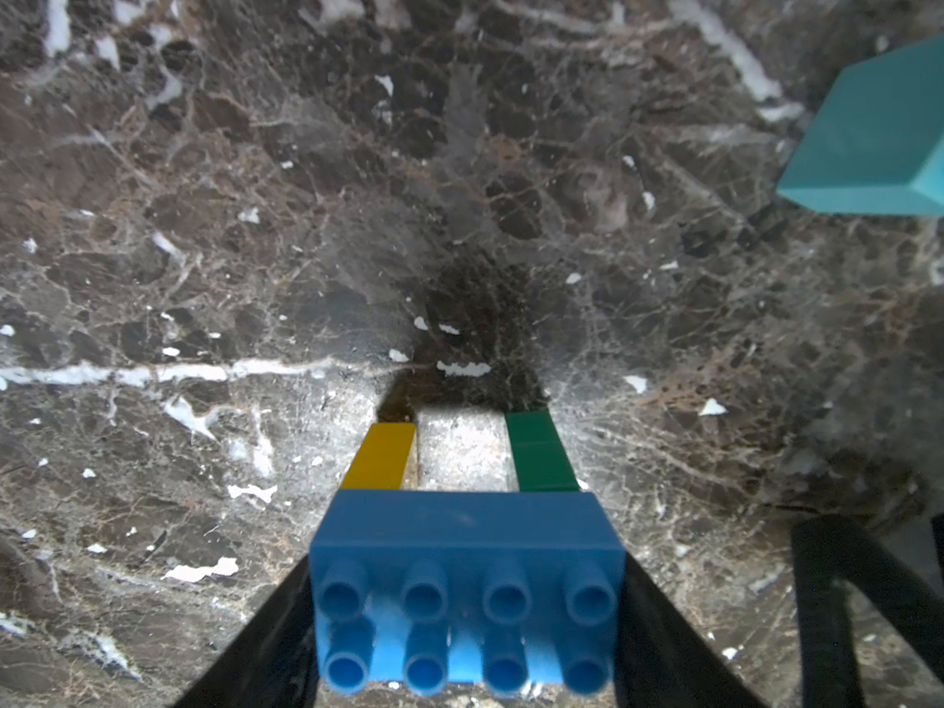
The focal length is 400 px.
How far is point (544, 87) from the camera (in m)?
0.109
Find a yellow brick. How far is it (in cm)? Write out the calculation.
Pixel: (385, 465)
Edges: (355, 456), (416, 456)
Span in pixels = 416 - 355 = 61 px
Physical span ≈ 1.8 cm
Distance from the camera = focal length * physical span / span in pixels = 400 * 1.8 / 61 = 11.8 cm
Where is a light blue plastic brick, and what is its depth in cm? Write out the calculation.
Pixel: (468, 586)
Edges: (313, 591), (618, 595)
Span in pixels = sqrt((618 - 313)^2 + (595 - 591)^2) = 305 px
Physical span ≈ 5.8 cm
Distance from the camera = focal length * physical span / span in pixels = 400 * 5.8 / 305 = 7.6 cm
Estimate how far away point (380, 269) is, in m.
0.125
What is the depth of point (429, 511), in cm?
8.8
